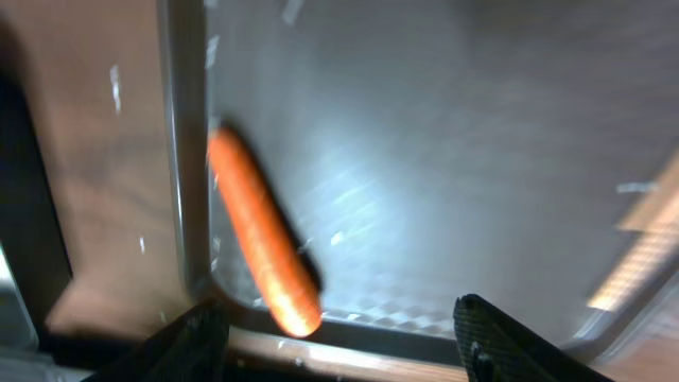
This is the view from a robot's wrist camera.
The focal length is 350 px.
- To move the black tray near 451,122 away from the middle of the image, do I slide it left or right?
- right
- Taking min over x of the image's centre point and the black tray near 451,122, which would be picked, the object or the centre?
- the centre
